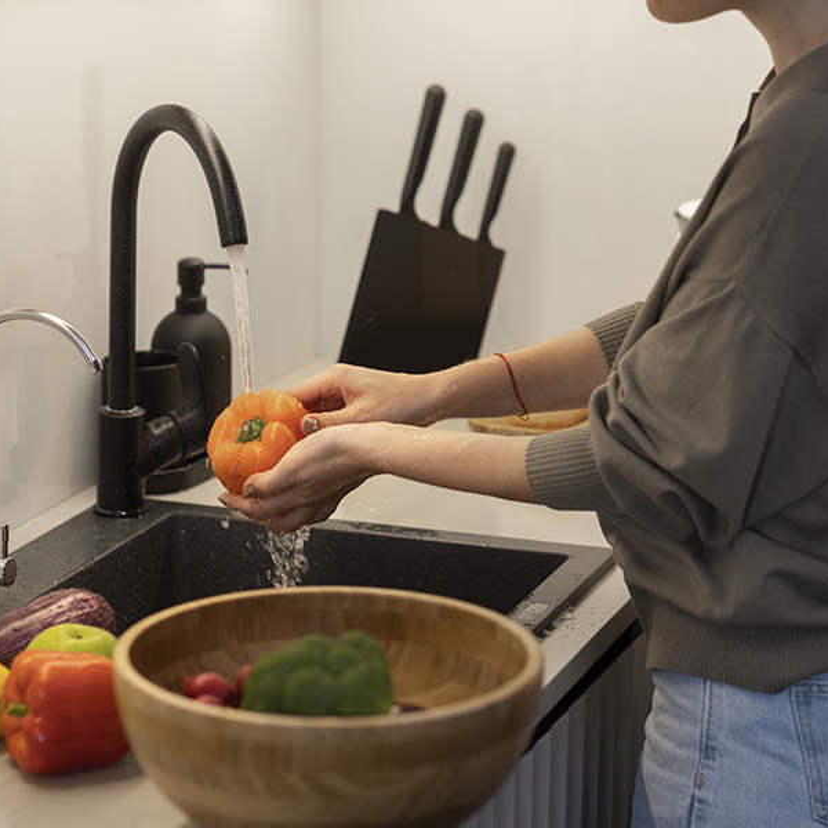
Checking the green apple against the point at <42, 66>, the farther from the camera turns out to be the point at <42, 66>.
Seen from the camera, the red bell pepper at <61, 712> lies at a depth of 1.28 m.
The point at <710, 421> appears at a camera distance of 1.26 m.
